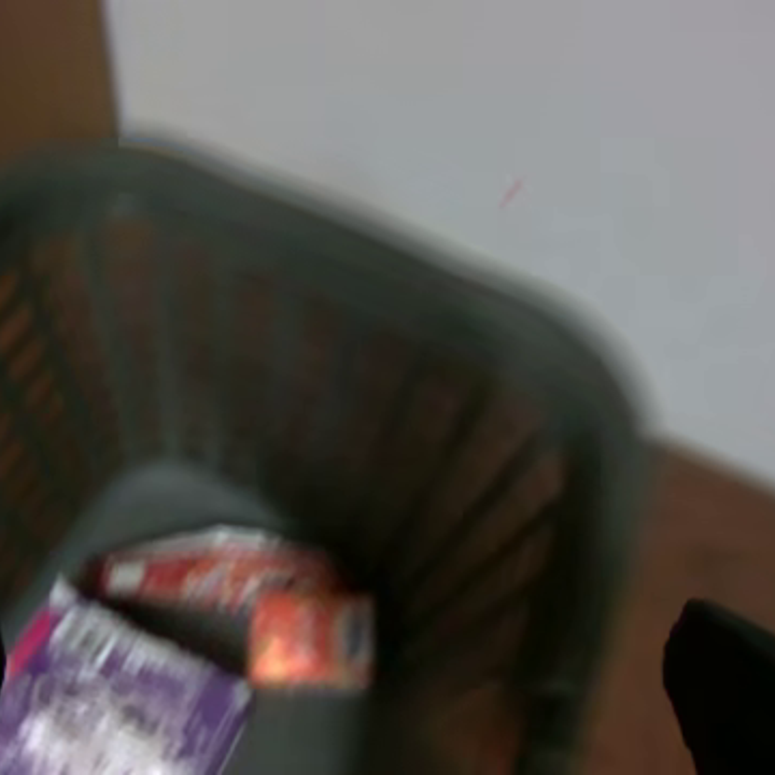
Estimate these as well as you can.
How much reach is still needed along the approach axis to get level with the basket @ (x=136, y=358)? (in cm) About 30.3 cm.
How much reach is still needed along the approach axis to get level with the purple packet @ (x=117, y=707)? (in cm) About 17.9 cm.
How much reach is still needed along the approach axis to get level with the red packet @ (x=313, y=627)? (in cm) About 24.2 cm.
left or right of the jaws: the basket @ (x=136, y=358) Left, no doubt.
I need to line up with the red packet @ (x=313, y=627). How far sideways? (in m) It comes to 0.010 m left.
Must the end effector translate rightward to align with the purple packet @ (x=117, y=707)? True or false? false
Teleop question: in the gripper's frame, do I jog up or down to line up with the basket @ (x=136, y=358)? To aim directly at the basket @ (x=136, y=358), the end effector must shift, in its own frame, down.
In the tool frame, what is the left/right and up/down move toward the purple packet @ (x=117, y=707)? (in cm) It's 11.0 cm left and 23.3 cm down in the gripper's frame.
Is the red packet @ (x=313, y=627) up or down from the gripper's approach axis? In the gripper's own frame, the vertical direction toward the red packet @ (x=313, y=627) is down.
